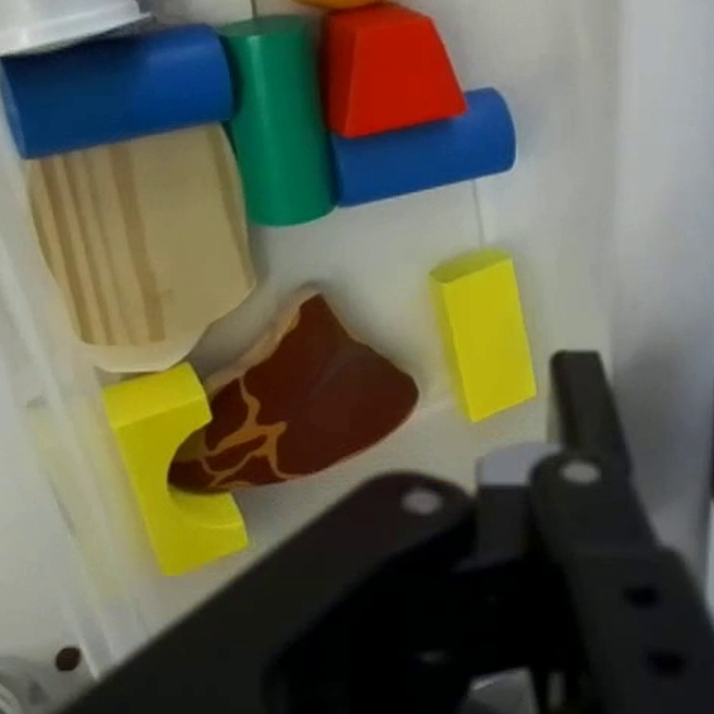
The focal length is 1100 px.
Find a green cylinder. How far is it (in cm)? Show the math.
Location: (275, 125)
Opposite edges: (262, 18), (290, 223)
Span in the image = sqrt((290 - 262)^2 + (223 - 18)^2) = 207 px
Physical span: about 6.3 cm
Distance = focal length * physical span / span in the image = 1100 * 6.3 / 207 = 33.5 cm
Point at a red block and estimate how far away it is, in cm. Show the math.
Location: (395, 92)
Opposite edges: (373, 7), (400, 128)
Span in the image = sqrt((400 - 373)^2 + (128 - 7)^2) = 124 px
Physical span: about 3.8 cm
Distance = focal length * physical span / span in the image = 1100 * 3.8 / 124 = 33.7 cm
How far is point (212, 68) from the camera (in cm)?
31.9
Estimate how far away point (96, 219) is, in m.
0.336
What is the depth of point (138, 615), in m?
0.409
